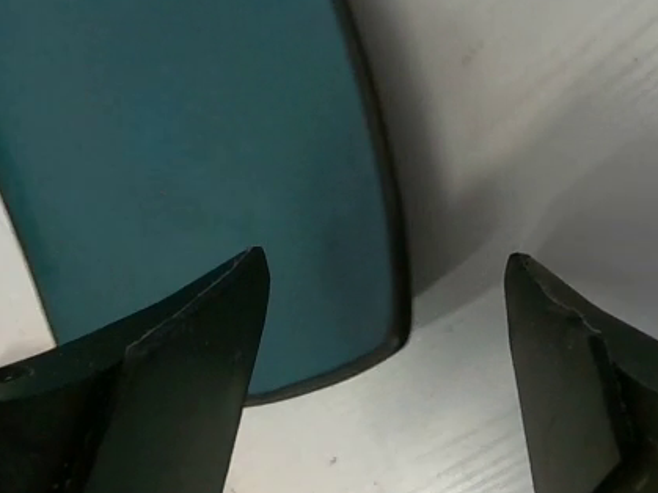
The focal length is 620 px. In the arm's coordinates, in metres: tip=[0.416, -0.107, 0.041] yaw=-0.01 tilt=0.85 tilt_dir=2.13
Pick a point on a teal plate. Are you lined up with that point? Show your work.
Teal plate: at (145, 29)
Spot straight below the gripper: (407, 257)
Error right in the image: about -0.092 m
Error up in the image: about 0.060 m
Image right, in the arm's axes = (cos(yaw), sin(yaw)) = (cos(-0.01), sin(-0.01)) = (1.000, -0.010)
Image up, in the arm's axes = (-sin(yaw), cos(yaw)) = (0.010, 1.000)
Move = error right * image right + error up * image up = -0.092 * (1.000, -0.010) + 0.060 * (0.010, 1.000) = (-0.091, 0.061) m
Goal = tip + move = (0.416, -0.107) + (-0.091, 0.061) = (0.325, -0.046) m
Distance to move = sqrt((-0.091)^2 + 0.061^2) = 0.110 m
Lined up (within 0.02 m)? 0.110 >= 0.02, so no
